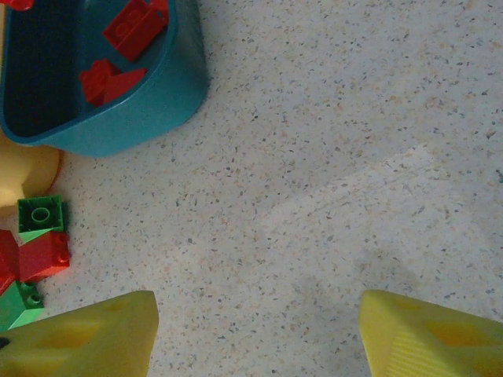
From the tips of the fingers, how far forward along the approach axis is the red lego at (39, 255)?
Answer: 135mm.
What's the distance from my viewpoint to the green lego at (41, 214)?
Answer: 264mm.
How far must the arm move sideways so the gripper is aligned with the green lego at (41, 214)?
Answer: Left: 185mm.
left or right to line up w/ the red lego at (39, 255)?
Answer: Left.
